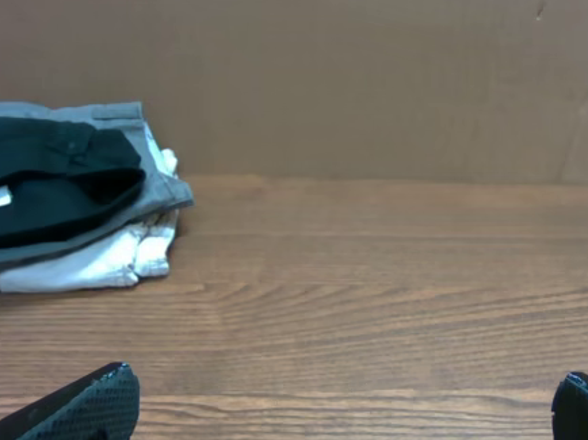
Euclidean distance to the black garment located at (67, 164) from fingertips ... 37.9 cm
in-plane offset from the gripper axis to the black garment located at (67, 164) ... 24.2 cm to the left, then 3.9 cm down
